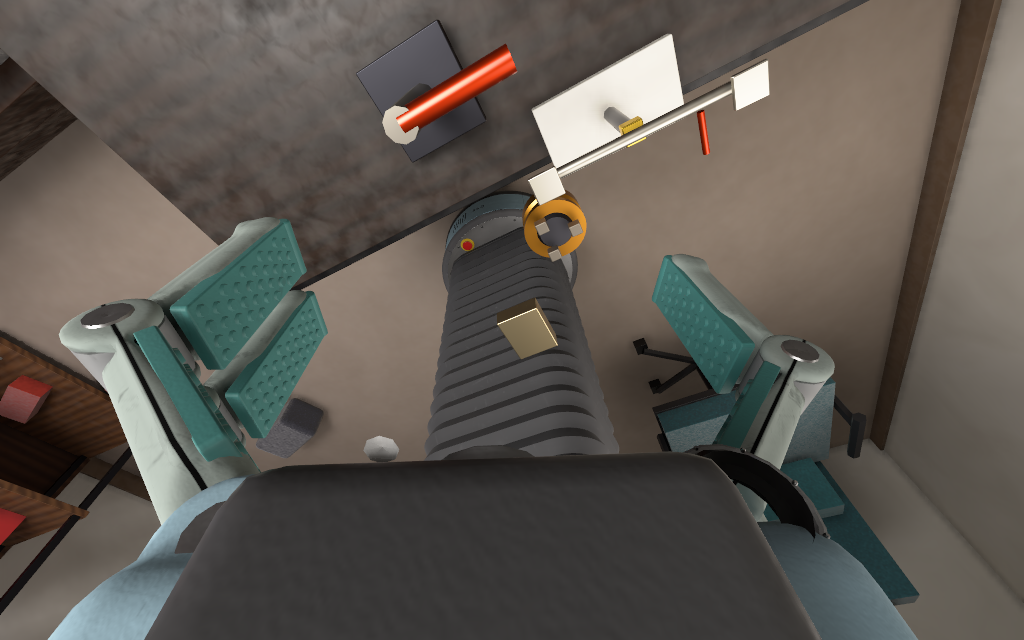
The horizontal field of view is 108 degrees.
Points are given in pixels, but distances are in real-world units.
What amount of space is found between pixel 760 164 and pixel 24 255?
2.922 metres

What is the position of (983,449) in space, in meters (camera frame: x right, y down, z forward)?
(2.188, 0.601, 1.749)

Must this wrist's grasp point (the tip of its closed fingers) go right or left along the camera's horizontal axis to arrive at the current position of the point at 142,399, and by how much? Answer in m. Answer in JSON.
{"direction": "left", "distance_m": 0.050}

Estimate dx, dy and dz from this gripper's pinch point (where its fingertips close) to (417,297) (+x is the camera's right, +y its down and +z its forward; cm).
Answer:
(-42.6, -8.9, 159.8)

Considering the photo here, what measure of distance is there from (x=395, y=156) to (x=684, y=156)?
116.7 cm

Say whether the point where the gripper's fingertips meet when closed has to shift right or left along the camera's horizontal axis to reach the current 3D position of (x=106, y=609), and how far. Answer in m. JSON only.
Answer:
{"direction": "left", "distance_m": 0.028}

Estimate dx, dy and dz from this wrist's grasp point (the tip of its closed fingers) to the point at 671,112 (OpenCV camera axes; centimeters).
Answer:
(20.9, -24.7, 34.3)

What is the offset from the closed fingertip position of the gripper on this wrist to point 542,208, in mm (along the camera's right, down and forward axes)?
(60, -175, 509)

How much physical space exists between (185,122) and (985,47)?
6.809 ft

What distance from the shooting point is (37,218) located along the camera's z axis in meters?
1.429

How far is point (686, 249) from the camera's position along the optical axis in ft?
5.363

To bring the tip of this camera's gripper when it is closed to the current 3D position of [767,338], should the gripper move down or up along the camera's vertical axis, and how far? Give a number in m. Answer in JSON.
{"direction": "down", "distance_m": 0.019}

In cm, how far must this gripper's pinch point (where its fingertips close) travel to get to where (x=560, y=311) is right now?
81.6

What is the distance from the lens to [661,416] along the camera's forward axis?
1520 mm

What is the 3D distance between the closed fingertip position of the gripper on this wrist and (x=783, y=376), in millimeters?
88

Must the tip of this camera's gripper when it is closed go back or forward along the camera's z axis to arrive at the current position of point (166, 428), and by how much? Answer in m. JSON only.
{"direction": "back", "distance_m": 0.078}

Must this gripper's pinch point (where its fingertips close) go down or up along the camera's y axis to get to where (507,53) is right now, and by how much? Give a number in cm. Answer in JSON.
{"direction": "up", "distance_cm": 25.9}

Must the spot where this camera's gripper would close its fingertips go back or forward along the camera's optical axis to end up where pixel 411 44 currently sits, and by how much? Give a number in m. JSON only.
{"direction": "forward", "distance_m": 0.395}

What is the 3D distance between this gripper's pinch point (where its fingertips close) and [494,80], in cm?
36.3

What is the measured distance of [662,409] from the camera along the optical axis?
5.013 ft
